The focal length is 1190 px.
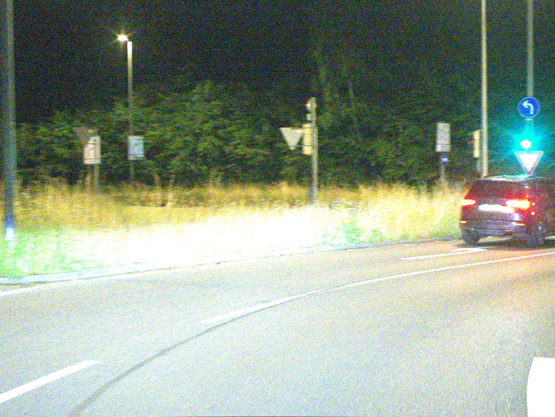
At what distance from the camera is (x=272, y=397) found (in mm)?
8553

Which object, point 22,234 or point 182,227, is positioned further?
point 182,227

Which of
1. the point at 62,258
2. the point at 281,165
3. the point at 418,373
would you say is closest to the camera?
the point at 418,373

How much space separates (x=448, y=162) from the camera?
217ft

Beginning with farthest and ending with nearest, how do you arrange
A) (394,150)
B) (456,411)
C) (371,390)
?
(394,150) > (371,390) > (456,411)

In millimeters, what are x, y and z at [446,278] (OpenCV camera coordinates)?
(2596, 1072, 18284)

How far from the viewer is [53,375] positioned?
9.06 m

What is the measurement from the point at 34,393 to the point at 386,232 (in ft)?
57.5

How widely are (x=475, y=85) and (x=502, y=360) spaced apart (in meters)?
55.0

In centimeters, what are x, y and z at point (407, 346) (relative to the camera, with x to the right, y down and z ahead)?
(121, 127, 1109)

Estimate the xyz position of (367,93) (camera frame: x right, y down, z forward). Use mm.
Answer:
(5253, -6663, 69626)

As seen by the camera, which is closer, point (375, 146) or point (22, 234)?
point (22, 234)

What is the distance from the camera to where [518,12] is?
6841cm

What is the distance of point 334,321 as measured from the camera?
12934mm

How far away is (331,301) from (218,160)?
6021 centimetres

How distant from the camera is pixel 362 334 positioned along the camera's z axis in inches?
472

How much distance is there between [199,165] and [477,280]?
56852 millimetres

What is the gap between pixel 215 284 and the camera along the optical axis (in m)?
16.7

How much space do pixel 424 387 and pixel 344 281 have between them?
8408 mm

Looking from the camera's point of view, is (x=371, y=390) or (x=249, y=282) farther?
(x=249, y=282)

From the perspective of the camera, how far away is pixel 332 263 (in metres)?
20.8

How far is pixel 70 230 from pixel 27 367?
7.39m

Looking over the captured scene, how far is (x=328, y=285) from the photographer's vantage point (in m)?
17.0
